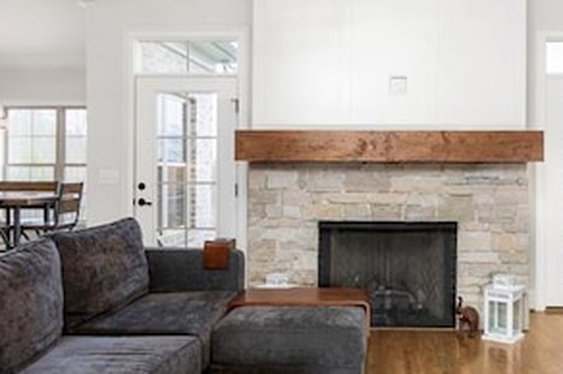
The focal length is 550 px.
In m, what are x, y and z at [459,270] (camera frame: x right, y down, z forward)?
(1.35, 0.63, 4.00)

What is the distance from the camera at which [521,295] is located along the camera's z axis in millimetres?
3683

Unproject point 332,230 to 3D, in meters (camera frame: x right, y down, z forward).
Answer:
(0.41, 0.33, 4.21)

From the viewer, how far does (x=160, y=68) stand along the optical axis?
200 inches

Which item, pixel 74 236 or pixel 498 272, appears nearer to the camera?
pixel 74 236

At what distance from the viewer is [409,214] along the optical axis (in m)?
4.09

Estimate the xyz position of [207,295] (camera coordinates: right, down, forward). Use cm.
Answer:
(-37, 58, 311)

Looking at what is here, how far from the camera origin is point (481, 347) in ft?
11.4

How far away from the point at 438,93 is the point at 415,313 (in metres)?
1.66

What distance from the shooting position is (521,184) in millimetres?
3906

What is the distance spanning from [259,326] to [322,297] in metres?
0.59

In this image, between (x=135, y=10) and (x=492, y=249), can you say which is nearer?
(x=492, y=249)

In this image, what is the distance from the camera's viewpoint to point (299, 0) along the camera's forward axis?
4159 mm

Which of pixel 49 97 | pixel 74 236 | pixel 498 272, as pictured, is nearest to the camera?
pixel 74 236

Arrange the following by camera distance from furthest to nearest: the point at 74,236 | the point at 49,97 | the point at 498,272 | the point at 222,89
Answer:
the point at 49,97 → the point at 222,89 → the point at 498,272 → the point at 74,236

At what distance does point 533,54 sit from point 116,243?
11.2 ft

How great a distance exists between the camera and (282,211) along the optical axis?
4276mm

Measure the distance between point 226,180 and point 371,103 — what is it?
152cm

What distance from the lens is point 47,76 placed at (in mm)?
7848

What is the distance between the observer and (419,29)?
13.1 ft

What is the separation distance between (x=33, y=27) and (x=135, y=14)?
1.93 m

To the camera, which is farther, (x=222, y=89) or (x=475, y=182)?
(x=222, y=89)

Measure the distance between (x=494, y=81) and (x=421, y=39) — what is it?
631 mm
